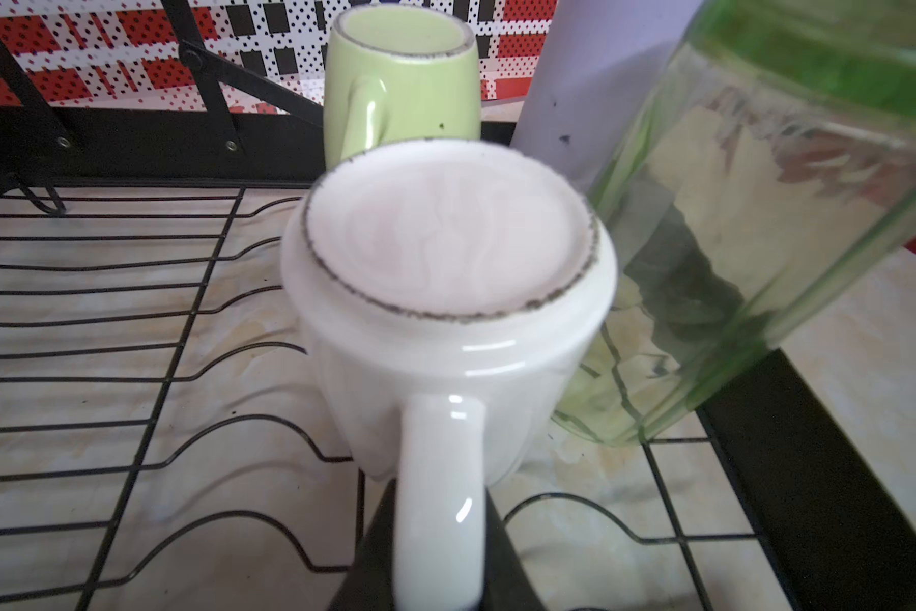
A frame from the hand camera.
[request] Does the pale green mug at x=403, y=89 appear on the right-hand side relative to the gripper?
[reply] No
[request] What's the approach distance from the fingertips to the pale green mug at x=403, y=89?
[reply] Approx. 8.2 centimetres
[request] For alignment with the white mug at x=446, y=317, how should the TCP move across and up or down in its own frame?
[reply] 0.2 centimetres to the right / 5.9 centimetres up
[request] Find how much the pale green mug at x=403, y=89 is above or below the end effector axis, per the wrist camera.
[reply] 9.6 centimetres up
